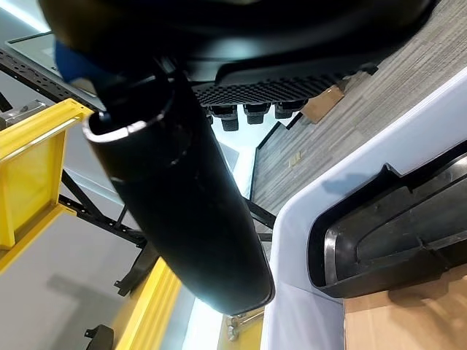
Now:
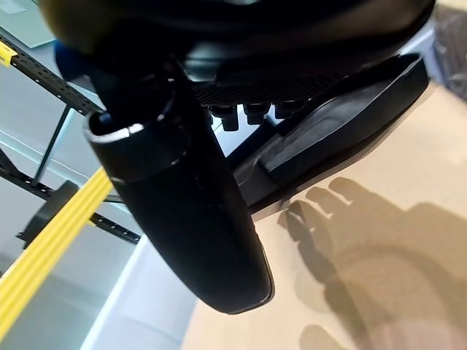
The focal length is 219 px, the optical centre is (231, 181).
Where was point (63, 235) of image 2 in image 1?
[168, 294]
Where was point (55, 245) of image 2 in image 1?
[163, 306]
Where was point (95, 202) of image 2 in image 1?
hidden
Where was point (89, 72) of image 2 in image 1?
on the gripper
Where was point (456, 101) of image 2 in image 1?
out of view
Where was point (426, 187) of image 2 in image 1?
out of view
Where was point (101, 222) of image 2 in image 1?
hidden
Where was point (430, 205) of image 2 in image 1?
out of view
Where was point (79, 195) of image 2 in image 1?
hidden
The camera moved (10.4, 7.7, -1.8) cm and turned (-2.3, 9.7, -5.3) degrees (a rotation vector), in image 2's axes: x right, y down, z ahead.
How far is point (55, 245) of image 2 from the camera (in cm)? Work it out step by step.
Same point in image 1: (163, 306)
Lens distortion: small
With the camera's turn undone = (163, 306) rotated by (2.3, -9.7, 5.3) degrees = (110, 295)
Parallax in x = 110 − 55 = 55 px
Pixels from centre = 110 − 231 = -121 px
Depth = (focal length × move right − pixels from centre × move ahead) ÷ parallax = (219 × 10.4 − (-121) × (-1.8)) ÷ 55 = (2277.6 − 217.8) ÷ 55 = 2059.8 ÷ 55 = 37.5 cm
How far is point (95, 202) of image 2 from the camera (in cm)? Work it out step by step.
Same point in image 1: hidden, so can't triangulate
Estimated depth ≈ 47.0 cm
